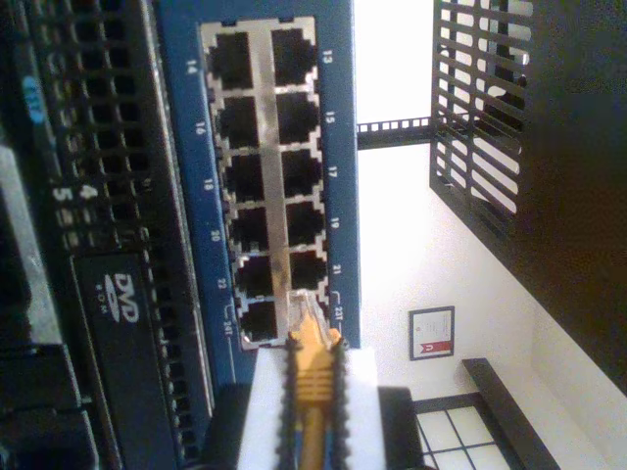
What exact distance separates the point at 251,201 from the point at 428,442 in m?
3.90

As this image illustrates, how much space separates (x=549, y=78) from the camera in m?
0.35

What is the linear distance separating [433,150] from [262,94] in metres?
0.48

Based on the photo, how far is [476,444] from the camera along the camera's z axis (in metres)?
3.72

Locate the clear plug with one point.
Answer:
[305,311]

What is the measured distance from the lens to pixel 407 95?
2.74 meters

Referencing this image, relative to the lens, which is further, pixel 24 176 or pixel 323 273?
pixel 323 273

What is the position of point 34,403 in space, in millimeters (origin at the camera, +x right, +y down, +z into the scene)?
(-73, 44, 153)

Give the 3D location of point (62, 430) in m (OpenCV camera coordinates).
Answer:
(-0.068, 0.052, 0.158)

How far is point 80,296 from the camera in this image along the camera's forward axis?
14.3 cm

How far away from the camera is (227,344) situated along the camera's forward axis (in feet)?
0.55

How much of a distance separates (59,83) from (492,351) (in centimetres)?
443.1

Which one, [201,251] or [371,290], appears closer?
[201,251]

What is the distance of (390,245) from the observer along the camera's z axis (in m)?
3.71

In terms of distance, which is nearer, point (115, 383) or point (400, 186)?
point (115, 383)

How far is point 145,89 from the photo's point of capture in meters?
0.13

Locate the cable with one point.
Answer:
[312,376]

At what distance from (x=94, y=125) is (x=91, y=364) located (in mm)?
62

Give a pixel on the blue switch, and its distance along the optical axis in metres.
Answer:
(338, 176), 0.153 metres

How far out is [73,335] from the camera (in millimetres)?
148
